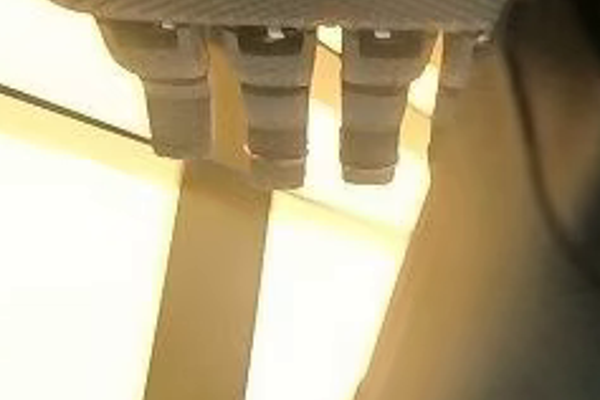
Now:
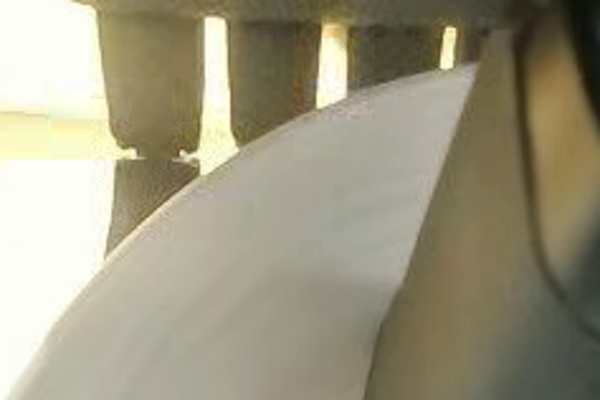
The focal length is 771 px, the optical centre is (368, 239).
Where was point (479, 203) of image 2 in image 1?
moved
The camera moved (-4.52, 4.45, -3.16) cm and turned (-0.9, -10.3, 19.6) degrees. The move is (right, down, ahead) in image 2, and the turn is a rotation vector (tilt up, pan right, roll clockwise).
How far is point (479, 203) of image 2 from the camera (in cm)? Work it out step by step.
In image 1: it moved, so can't triangulate
Estimated depth ≈ 7.1 cm
